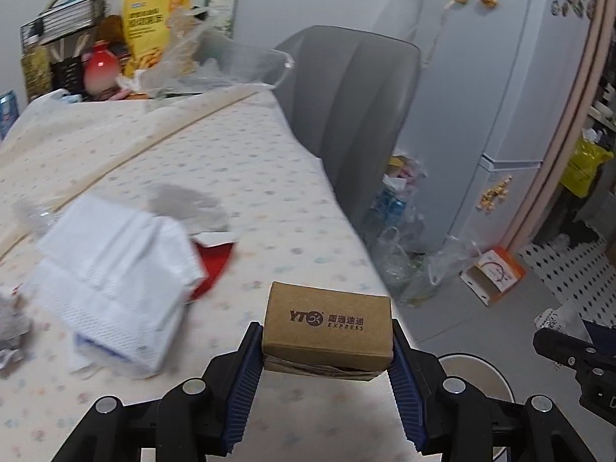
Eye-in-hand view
The side of the image the small brown cardboard box at (329, 326) must move toward to reach the fridge at (513, 81) is the right.
the depth move for the fridge at (513, 81) to reach the small brown cardboard box at (329, 326), relative to the camera, is closer
Considering only the image's vertical axis, the way the small brown cardboard box at (329, 326) lies from the fridge at (513, 81) is down.
